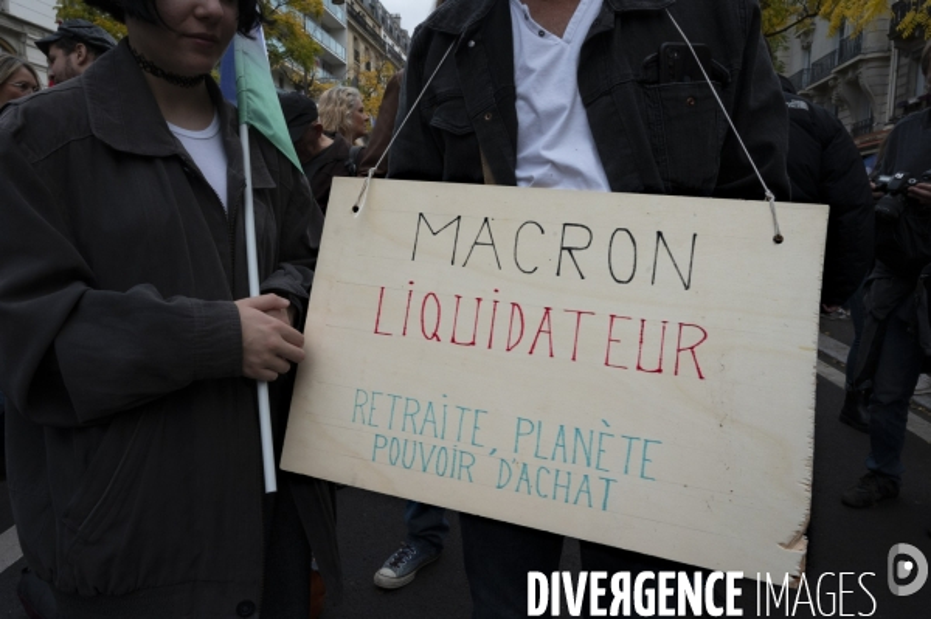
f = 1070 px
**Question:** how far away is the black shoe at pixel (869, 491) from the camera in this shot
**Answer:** 436.7cm from the camera.

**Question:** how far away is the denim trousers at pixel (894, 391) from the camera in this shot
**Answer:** 431.3cm from the camera.

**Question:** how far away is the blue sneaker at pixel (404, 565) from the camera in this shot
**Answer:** 370.5cm from the camera.

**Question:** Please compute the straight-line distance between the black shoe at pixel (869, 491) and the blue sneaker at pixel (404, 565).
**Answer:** 197.8cm or so.

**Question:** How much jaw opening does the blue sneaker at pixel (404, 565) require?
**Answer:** Something like 11.6cm.

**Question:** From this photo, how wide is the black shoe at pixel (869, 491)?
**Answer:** 12.6cm

